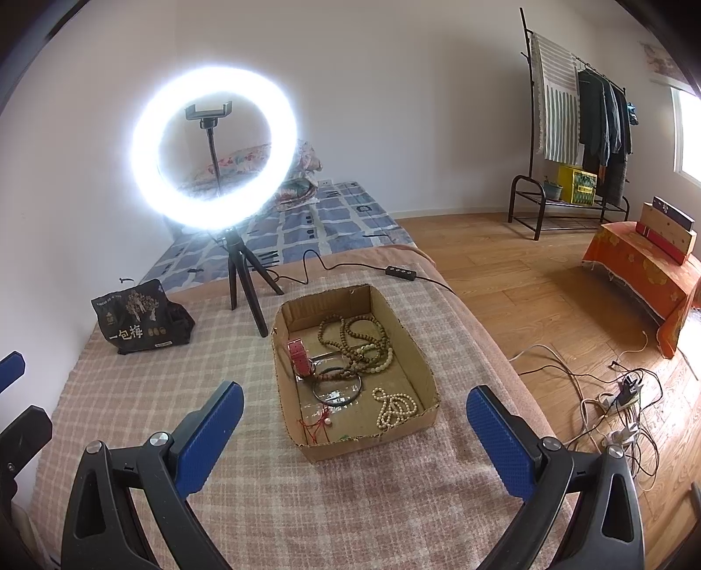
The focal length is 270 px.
[INFO] depth of pixel (x=398, y=148): 60.0 inches
[INFO] depth reading for pixel (x=508, y=500): 8.0 inches
[INFO] pixel (x=166, y=240) observed depth: 41.0 inches
[INFO] depth of pixel (x=333, y=138): 56.5 inches
[INFO] pixel (x=335, y=318) depth: 18.7 inches
